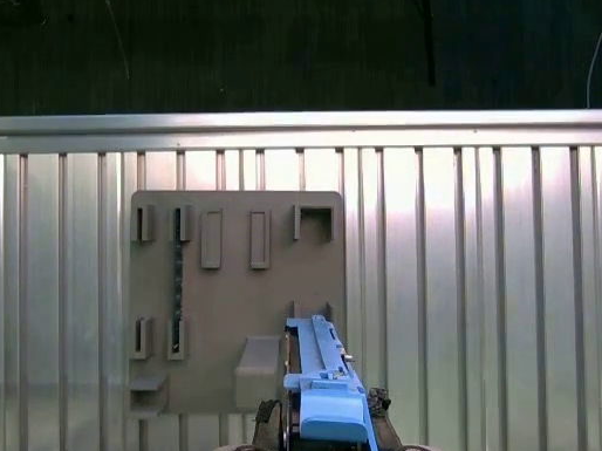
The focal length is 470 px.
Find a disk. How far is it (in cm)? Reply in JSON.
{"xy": [323, 384], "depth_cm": 13.6}
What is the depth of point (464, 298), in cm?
46.2
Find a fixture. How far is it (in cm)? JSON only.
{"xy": [233, 291], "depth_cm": 44.8}
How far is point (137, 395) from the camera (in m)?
0.423
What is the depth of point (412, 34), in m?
1.289
